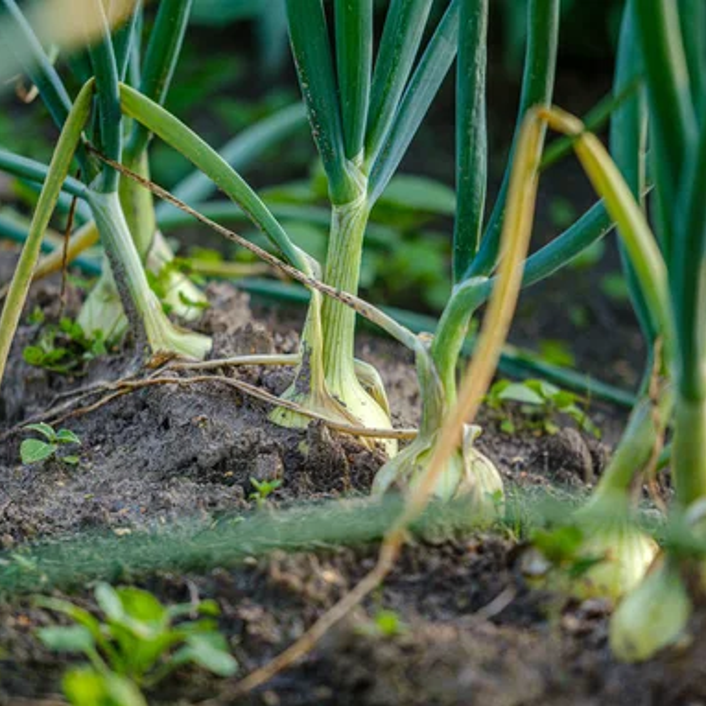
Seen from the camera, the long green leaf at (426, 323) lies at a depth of 41.8 inches.
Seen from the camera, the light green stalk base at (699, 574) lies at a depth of 26.3 inches.
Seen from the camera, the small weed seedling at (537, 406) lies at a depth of 40.1 inches.
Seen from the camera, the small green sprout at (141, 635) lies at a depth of 26.1 inches.
